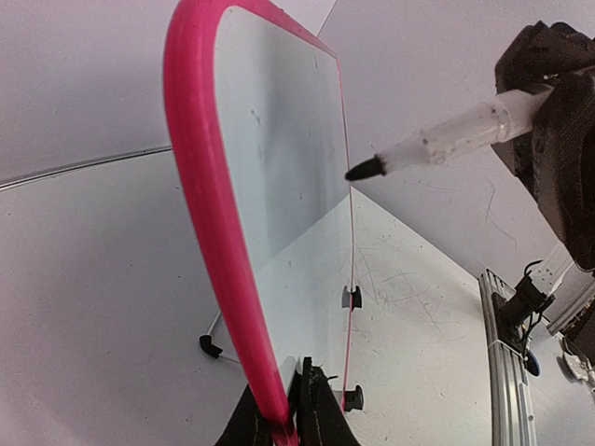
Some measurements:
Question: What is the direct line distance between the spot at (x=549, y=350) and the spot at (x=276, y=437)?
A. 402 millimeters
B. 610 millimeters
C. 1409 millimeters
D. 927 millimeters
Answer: D.

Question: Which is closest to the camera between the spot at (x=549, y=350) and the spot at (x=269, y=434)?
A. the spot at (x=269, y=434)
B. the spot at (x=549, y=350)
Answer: A.

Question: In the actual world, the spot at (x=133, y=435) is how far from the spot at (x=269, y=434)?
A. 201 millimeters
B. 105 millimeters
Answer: A.

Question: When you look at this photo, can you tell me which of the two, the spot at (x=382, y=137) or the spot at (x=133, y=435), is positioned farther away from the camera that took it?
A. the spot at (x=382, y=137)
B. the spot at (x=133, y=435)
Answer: A.

